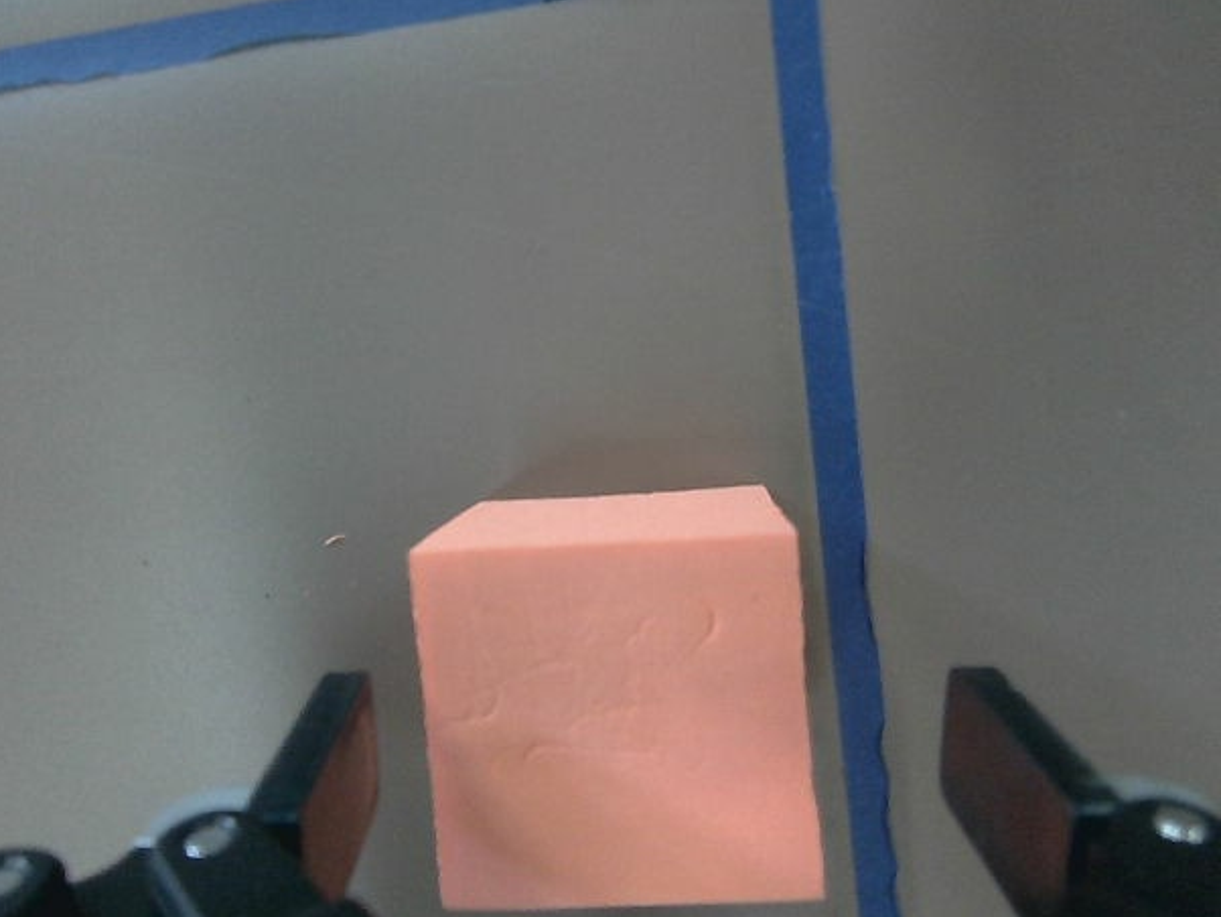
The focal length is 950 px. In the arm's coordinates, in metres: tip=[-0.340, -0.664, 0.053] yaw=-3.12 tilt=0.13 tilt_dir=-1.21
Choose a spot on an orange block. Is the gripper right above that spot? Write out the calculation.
Orange block: at (615, 684)
Where the gripper would land: (656, 697)
Gap right in the picture ≈ -0.006 m
Gap up in the picture ≈ 0.006 m
Picture right, in the arm's axes = (cos(yaw), sin(yaw)) = (cos(-3.12), sin(-3.12)) = (-1.000, -0.022)
Picture up, in the arm's axes = (-sin(yaw), cos(yaw)) = (0.022, -1.000)
Move = gap right × picture right + gap up × picture up = -0.006 × (-1.000, -0.022) + 0.006 × (0.022, -1.000) = (0.006, -0.006) m
New position = tip + move = (-0.340, -0.664) + (0.006, -0.006) = (-0.334, -0.670) m
Length of the move = √(0.006² + (-0.006)²) = 0.008 m
Lined up (within 0.02 m)? 0.008 < 0.02, so yes
